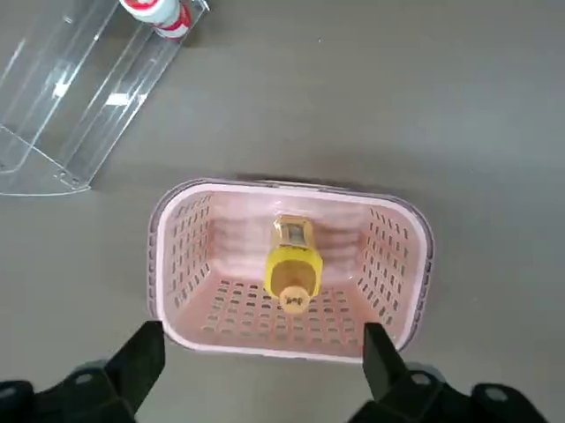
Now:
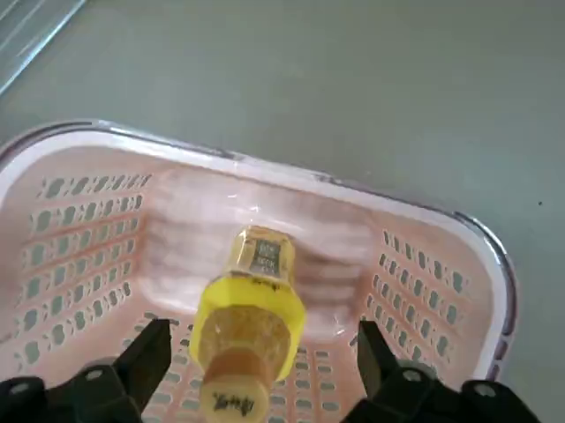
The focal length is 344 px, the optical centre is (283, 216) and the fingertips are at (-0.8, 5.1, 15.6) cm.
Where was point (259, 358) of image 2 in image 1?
[302, 281]
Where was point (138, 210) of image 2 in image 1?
[208, 215]
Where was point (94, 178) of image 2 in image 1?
[191, 203]
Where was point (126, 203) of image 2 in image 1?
[202, 212]
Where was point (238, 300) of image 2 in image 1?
[287, 258]
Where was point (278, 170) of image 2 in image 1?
[297, 190]
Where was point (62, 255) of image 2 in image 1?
[181, 248]
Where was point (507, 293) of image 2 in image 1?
[426, 237]
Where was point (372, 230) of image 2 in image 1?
[362, 208]
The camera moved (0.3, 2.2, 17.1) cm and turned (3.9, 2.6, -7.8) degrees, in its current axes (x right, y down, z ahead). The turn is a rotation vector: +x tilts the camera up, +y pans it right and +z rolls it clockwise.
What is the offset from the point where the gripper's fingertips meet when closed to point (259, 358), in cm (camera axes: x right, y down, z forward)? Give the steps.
Match in image 1: (302, 281)
Lens distortion: small
Corrected for the turn = (302, 281) rotated by (-3.9, -2.6, 7.8) degrees = (276, 306)
Disparity in y = 306 - 358 = -52 px
Pixels from centre = 306 - 216 = 90 px
Depth = (focal length * move down - pixels from centre * move ahead) / disparity = (344 * 2.2 - 90 * 17.1) / (-52) = (756.8 - 1539) / (-52) = -782.2 / (-52) = 15.0 cm
Right of the camera = (x - centre x) * depth / focal length = (259 - 283) * 15.0 / 344 = -1.0 cm
Down from the camera = (y - centre y) * depth / focal length = (358 - 216) * 15.0 / 344 = 6.2 cm
From the fingertips = (right, down, depth) - fingertips = (-1.0, 6.2, 15.0) - (-0.8, 5.1, 15.6) = (-0.2, 1.1, -0.6) cm
Between the fingers? maybe
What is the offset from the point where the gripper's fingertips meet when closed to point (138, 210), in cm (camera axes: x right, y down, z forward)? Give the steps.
Match in image 1: (208, 215)
Lens distortion: small
Corrected for the turn = (208, 215) rotated by (-3.9, -2.6, 7.8) degrees = (191, 227)
Disparity in x = 191 - 138 = 53 px
Pixels from centre = 191 - 283 = -92 px
Depth = (focal length * move right - pixels from centre * move ahead) / disparity = (344 * 0.3 - (-92) * 17.1) / 53 = (103.2 - (-1573.2)) / 53 = 1676.4 / 53 = 31.6 cm
Right of the camera = (x - centre x) * depth / focal length = (138 - 283) * 31.6 / 344 = -13.3 cm
Down from the camera = (y - centre y) * depth / focal length = (210 - 216) * 31.6 / 344 = -0.6 cm
From the fingertips = (right, down, depth) - fingertips = (-13.3, -0.6, 31.6) - (-0.8, 5.1, 15.6) = (-12.5, -5.7, 16.0) cm
Between the fingers? no
